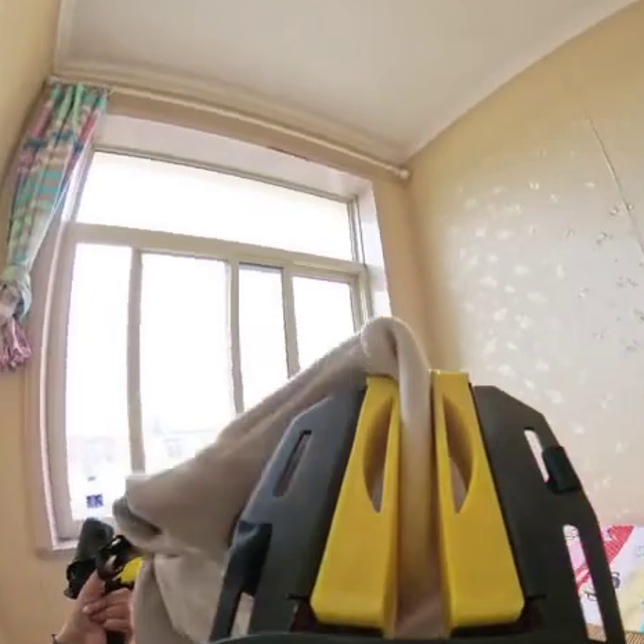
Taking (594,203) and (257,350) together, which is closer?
(594,203)

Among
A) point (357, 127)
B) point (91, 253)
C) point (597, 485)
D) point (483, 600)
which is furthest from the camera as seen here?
point (357, 127)

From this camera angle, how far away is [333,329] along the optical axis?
2309 mm

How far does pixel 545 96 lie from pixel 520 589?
7.909ft

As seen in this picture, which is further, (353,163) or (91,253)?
(353,163)

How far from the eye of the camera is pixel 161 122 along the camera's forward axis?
1.895 metres

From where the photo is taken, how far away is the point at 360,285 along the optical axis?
8.106 feet

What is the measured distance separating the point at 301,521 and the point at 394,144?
2.888 meters

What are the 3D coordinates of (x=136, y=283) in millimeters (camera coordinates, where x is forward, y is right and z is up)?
(1845, -918, 205)

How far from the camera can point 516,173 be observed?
1876mm

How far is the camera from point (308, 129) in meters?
2.338

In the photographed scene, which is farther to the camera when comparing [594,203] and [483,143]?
[483,143]

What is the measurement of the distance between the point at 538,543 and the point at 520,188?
219.1 centimetres

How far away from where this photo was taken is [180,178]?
216.6cm

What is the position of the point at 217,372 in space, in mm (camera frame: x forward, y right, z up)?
(1881, -515, -233)

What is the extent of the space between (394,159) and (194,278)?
1.610 metres

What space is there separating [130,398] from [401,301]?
159.2 centimetres

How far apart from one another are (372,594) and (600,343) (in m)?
1.787

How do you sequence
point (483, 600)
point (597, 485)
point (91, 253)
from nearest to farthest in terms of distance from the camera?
point (483, 600)
point (597, 485)
point (91, 253)

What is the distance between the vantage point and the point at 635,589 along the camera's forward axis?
66.7cm

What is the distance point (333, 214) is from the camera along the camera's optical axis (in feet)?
8.671

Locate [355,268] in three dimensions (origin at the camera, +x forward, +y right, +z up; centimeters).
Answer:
(248.8, 21.1, 34.3)

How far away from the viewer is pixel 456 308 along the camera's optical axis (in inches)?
85.63
